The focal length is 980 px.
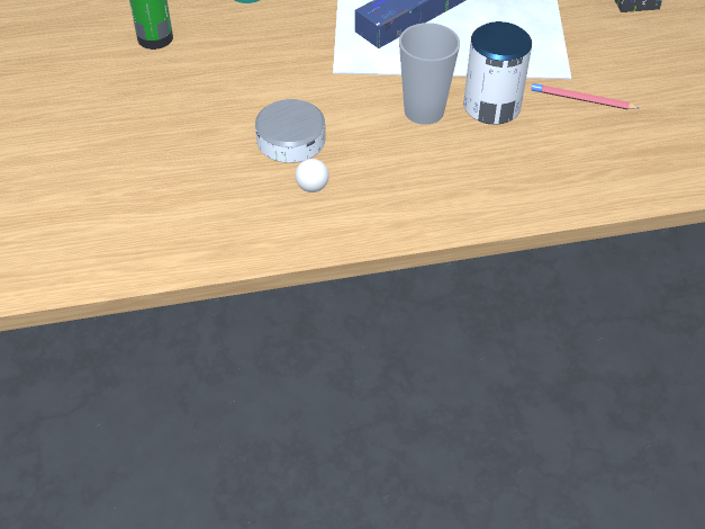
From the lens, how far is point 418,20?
134.6cm

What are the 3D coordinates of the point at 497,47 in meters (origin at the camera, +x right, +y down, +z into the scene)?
(0.173, -0.258, 1.156)

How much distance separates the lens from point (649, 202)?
3.763 feet

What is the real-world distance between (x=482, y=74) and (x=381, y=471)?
751mm

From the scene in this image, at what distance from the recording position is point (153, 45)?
1.319 metres

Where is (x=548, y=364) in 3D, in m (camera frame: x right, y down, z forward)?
(0.357, 0.181, 1.780)

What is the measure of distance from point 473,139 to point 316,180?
0.723ft

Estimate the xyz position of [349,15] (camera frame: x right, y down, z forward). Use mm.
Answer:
(-5, -352, 1372)

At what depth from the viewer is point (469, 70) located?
1195 millimetres

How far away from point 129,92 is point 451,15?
18.13 inches

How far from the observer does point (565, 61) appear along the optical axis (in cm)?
130.9

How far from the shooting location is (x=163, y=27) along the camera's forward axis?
4.282 feet

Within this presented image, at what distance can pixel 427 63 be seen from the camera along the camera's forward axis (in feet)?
3.748

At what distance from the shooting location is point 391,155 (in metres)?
1.195

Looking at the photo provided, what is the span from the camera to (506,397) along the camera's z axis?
1.735 metres
